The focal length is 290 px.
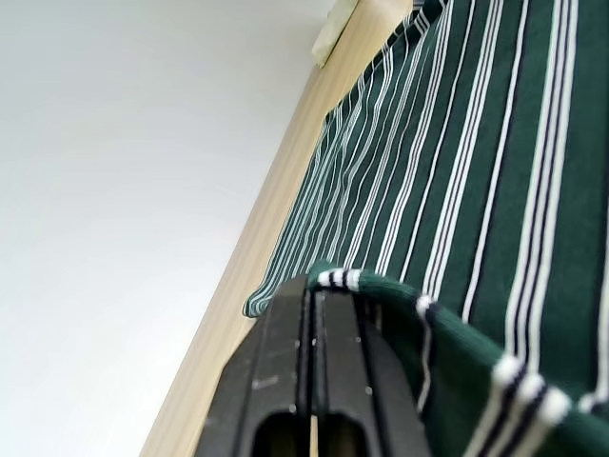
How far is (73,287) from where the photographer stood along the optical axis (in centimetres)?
51.3

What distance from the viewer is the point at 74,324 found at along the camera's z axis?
1.669ft

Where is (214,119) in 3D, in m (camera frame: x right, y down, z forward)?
(-0.223, -0.297, 0.672)

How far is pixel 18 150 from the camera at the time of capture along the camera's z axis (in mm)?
490

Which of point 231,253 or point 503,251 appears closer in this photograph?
point 503,251

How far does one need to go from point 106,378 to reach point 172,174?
0.415 metres

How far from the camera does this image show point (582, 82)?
0.088 meters

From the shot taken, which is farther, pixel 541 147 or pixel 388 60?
pixel 388 60

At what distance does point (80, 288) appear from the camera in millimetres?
517

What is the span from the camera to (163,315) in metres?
0.592

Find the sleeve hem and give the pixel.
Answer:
[419, 313]

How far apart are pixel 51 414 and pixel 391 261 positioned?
652mm

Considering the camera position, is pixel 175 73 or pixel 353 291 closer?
pixel 353 291

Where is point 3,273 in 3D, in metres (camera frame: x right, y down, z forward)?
(-0.502, 0.044, 0.464)

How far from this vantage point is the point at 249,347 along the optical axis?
5.9 centimetres

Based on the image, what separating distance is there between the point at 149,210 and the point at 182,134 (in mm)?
186

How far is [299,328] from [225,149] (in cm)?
69.4

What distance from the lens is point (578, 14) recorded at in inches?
4.45
